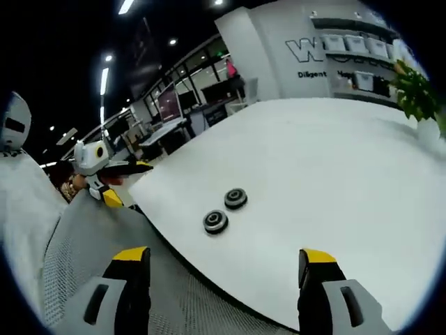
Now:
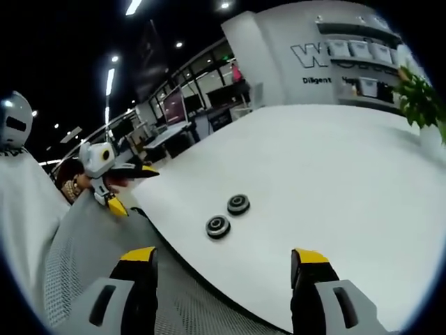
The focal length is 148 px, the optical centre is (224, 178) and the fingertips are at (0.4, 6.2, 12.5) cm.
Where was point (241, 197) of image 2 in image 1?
[238, 190]
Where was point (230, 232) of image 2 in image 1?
[228, 227]
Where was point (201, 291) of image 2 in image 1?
[199, 287]
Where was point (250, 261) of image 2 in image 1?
[249, 256]
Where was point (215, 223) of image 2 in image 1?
[213, 218]
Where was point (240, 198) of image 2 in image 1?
[237, 192]
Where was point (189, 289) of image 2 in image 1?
[188, 285]
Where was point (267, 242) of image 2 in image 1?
[267, 237]
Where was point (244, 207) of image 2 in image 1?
[241, 201]
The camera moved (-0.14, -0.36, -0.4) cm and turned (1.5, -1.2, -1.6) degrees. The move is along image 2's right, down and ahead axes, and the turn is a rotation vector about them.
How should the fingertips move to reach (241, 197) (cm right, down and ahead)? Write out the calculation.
In image 1: (238, 190)
Lens distortion: small
With the camera's turn undone = (238, 190) rotated by (-1.5, 1.2, 1.6) degrees = (241, 194)
Shift in y = 194 - 197 = -3 px, too small to triangulate
Depth by eye ≈ 28.1 cm
Right of the camera = (x - centre x) · depth / focal length = (241 - 224) · 28.1 / 148 = 3.2 cm
Down from the camera = (y - centre y) · depth / focal length = (197 - 178) · 28.1 / 148 = 3.6 cm
From the fingertips = (right, down, depth) - fingertips = (3.2, 3.6, 28.1) - (0.4, 6.2, 12.5) = (2.8, -2.6, 15.6) cm
Would closing now pinch that exact spot? no
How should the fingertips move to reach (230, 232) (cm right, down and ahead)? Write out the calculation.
In image 1: (228, 227)
Lens distortion: small
With the camera's turn undone = (228, 227) rotated by (-1.5, 1.2, 1.6) degrees = (230, 232)
Shift in x = 230 - 230 = 0 px, too small to triangulate
Depth by eye ≈ 24.4 cm
Right of the camera ≈ 0.9 cm
Down from the camera ≈ 9.4 cm
From the fingertips = (right, down, depth) - fingertips = (0.9, 9.4, 24.4) - (0.4, 6.2, 12.5) = (0.5, 3.2, 11.9) cm
Would closing now pinch that exact spot? no
